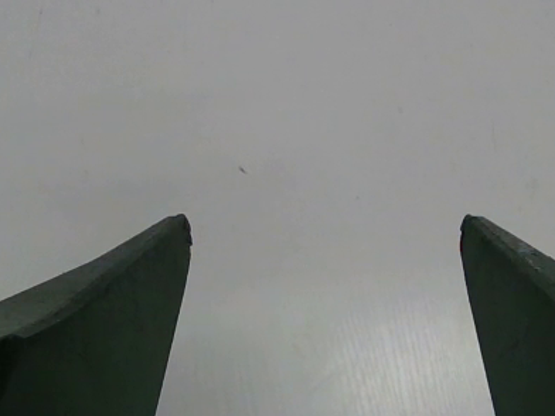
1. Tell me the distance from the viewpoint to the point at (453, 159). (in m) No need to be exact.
0.42 m
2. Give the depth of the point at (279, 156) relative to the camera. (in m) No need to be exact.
0.42 m
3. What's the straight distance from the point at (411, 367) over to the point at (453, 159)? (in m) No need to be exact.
0.16 m
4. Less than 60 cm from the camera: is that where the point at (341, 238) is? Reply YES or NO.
YES
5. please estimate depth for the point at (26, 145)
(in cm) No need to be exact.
42 cm
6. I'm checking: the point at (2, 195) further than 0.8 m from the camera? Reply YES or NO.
NO
